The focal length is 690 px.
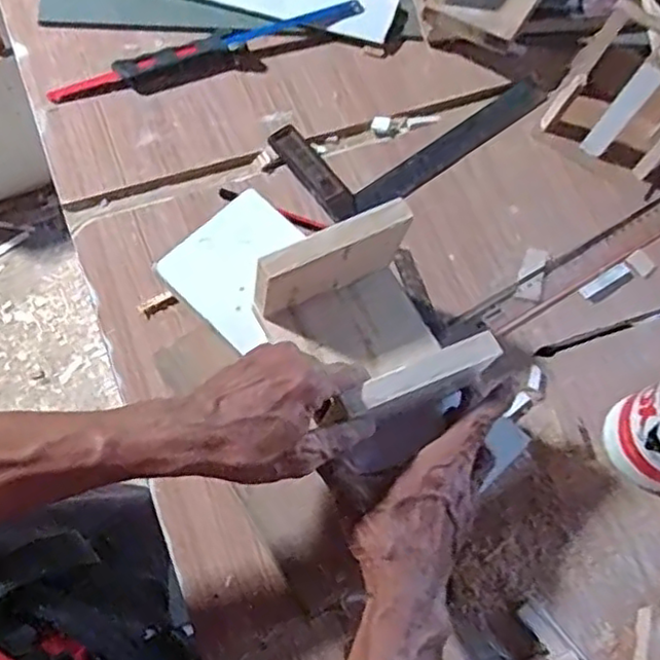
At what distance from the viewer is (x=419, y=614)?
1.317 feet

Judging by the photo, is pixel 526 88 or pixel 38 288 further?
pixel 38 288

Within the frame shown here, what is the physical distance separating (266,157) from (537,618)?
44.5cm

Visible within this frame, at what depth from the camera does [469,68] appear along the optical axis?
2.358 ft

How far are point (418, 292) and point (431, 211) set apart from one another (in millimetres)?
81

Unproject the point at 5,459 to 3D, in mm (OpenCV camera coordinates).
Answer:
(-168, 67, 332)

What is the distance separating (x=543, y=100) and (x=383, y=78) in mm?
153

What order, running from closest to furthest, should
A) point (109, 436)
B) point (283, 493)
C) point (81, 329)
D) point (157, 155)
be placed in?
point (109, 436) < point (283, 493) < point (157, 155) < point (81, 329)

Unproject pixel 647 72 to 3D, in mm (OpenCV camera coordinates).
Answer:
(252, -205, 623)

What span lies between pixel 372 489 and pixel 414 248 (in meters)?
0.256

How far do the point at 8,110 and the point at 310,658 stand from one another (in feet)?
4.319

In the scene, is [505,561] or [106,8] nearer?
[505,561]

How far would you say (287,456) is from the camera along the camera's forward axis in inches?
15.39

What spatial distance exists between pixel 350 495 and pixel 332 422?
0.057 metres

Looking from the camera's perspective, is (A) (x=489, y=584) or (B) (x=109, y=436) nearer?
(B) (x=109, y=436)

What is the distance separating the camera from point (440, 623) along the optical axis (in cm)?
40.6

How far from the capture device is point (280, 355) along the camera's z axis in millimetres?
409

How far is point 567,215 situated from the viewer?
0.668 m

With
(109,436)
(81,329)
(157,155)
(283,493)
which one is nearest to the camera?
(109,436)

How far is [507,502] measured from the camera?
550mm

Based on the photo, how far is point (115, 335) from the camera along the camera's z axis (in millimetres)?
555

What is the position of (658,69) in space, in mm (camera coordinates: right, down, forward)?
(259, -206, 620)

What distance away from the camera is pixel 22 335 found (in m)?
1.306
